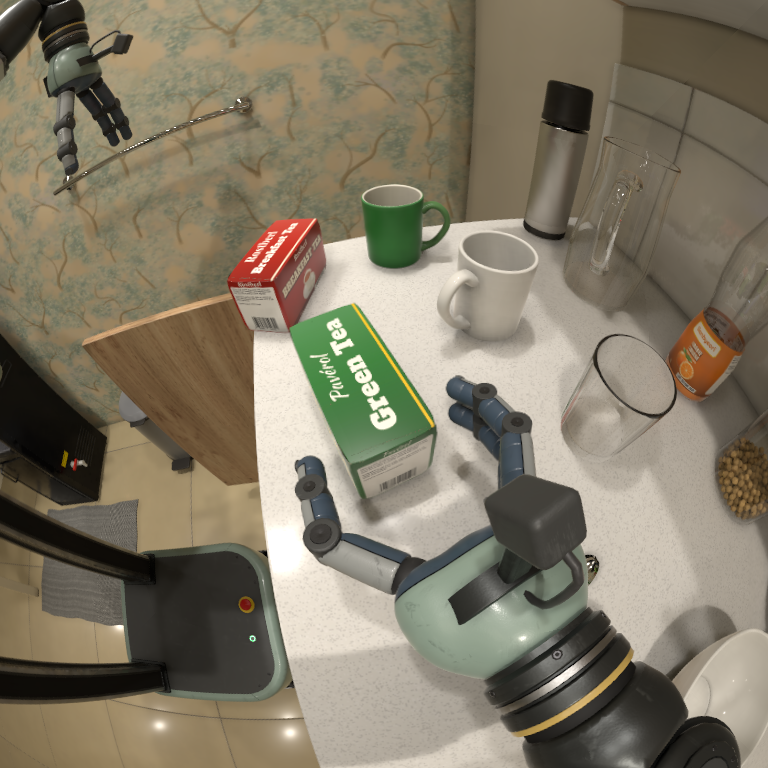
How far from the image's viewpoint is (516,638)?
90mm

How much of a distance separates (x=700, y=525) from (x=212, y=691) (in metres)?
1.097

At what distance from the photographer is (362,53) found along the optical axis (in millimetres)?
574

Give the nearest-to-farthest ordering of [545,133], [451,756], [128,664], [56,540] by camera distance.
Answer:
[451,756], [545,133], [56,540], [128,664]

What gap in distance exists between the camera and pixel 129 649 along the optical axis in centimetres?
59.6

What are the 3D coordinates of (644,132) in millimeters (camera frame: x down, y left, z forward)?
(-394, -409, 313)

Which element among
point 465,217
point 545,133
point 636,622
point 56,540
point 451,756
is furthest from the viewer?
point 465,217

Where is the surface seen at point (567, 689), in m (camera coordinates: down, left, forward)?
(0.100, -0.060, 0.067)

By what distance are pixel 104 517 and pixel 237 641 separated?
0.989 metres

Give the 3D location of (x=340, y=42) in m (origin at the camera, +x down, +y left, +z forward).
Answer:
(-0.857, 0.109, 0.537)

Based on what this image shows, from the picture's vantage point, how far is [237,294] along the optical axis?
33.8 centimetres

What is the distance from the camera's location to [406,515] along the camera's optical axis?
0.830 feet

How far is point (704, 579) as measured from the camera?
17.6cm

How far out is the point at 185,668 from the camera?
0.593 metres

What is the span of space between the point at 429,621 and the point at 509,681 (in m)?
0.040

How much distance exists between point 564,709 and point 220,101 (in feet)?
3.574

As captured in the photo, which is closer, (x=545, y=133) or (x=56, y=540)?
(x=545, y=133)

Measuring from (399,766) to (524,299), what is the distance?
0.422 meters

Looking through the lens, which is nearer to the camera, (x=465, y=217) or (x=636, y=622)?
(x=636, y=622)

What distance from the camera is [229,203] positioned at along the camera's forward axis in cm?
82.7

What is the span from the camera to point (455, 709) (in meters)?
0.158

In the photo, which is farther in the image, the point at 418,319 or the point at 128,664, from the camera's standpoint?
the point at 128,664

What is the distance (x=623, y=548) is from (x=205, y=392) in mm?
734
